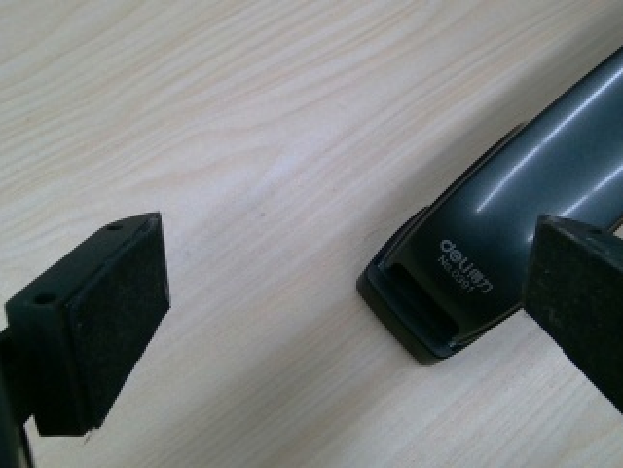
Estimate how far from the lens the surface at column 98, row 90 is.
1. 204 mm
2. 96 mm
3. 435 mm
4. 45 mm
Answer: 1
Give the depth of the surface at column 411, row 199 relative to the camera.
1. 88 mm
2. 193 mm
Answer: 2
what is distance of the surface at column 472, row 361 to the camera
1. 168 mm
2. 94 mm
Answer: 1
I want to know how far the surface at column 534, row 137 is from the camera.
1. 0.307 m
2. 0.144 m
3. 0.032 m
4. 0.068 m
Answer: 2
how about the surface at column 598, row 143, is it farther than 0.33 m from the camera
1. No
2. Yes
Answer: 1
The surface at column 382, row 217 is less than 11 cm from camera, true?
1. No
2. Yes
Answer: 1
